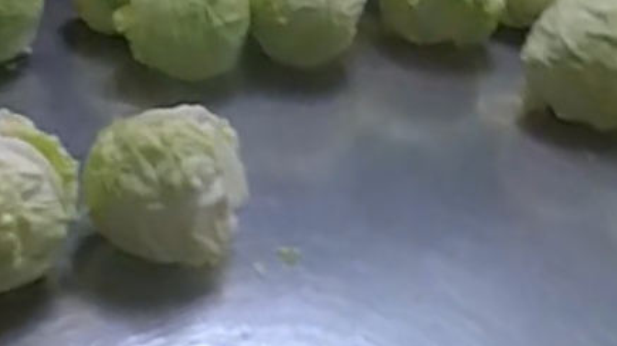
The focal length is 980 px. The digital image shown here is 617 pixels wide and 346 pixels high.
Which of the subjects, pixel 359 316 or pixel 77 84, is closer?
pixel 359 316

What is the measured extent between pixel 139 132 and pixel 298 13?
0.976 ft

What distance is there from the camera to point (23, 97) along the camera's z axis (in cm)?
86.7

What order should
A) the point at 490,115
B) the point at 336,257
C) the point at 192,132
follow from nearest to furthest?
the point at 192,132
the point at 336,257
the point at 490,115

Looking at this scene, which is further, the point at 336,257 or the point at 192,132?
the point at 336,257

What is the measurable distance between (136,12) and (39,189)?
0.292 meters

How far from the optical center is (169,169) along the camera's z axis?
0.635 m

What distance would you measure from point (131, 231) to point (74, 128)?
26.6cm

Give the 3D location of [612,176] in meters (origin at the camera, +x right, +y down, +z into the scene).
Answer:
(0.255, 0.002, 0.876)

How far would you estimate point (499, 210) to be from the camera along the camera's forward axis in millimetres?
832

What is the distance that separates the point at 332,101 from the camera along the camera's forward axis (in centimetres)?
99.6

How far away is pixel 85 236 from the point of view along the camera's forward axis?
0.722m

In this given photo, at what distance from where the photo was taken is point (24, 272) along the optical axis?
2.020 feet

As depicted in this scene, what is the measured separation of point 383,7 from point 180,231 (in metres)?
0.463

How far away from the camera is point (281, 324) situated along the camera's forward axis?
2.165 ft

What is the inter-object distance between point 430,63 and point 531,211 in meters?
0.231

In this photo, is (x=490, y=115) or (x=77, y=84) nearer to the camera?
(x=77, y=84)

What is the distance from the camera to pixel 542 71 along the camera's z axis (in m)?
0.892

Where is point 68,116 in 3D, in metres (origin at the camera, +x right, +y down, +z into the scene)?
(-0.222, -0.052, 0.895)

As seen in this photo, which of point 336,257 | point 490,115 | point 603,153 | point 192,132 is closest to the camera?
point 192,132

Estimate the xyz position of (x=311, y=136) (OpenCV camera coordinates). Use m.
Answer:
(0.002, -0.037, 1.001)

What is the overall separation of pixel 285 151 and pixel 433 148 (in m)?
0.171

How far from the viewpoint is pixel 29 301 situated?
2.226ft
